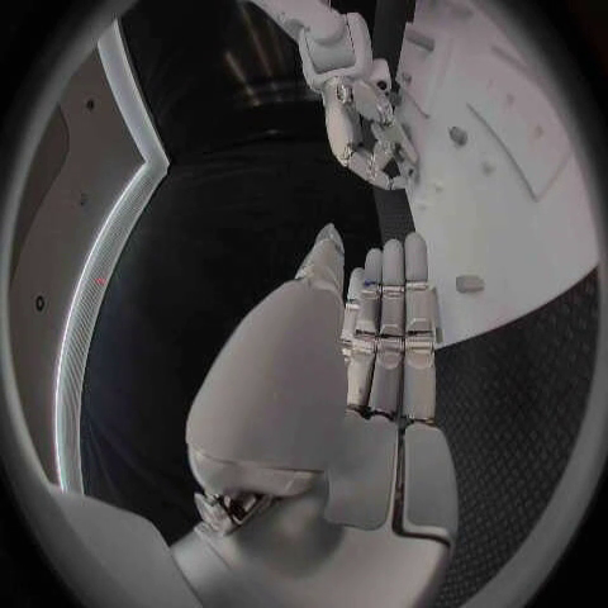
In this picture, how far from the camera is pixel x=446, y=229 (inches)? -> Looks like 6.3 in.
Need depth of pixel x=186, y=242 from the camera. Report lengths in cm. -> That's 93.8 cm.
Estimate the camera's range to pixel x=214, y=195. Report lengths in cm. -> Around 115.5 cm.
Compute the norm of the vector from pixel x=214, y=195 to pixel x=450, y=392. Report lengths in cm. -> I get 155.4 cm.
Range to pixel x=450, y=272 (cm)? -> That's 15.9 cm.
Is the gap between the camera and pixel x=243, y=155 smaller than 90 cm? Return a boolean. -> false
